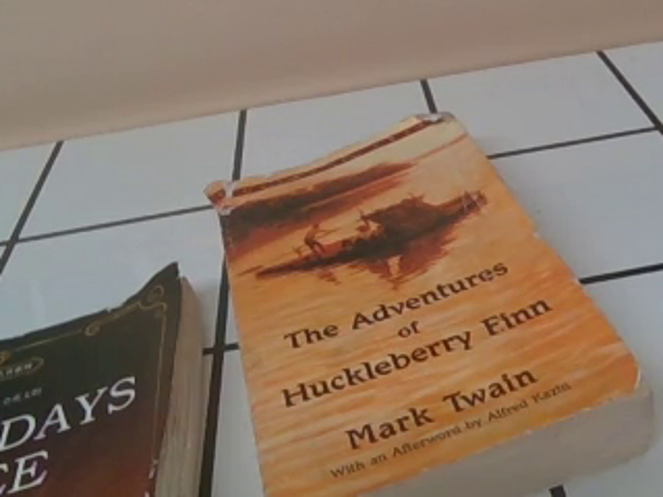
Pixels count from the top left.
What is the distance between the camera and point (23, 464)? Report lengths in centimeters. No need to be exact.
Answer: 25 cm.
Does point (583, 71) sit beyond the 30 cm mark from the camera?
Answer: Yes.
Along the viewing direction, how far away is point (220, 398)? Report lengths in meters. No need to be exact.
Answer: 0.28 m.
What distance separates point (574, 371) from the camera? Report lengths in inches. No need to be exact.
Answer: 9 in.
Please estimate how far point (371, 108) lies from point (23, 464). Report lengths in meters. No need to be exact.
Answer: 0.26 m.
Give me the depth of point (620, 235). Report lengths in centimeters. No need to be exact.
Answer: 31 cm.
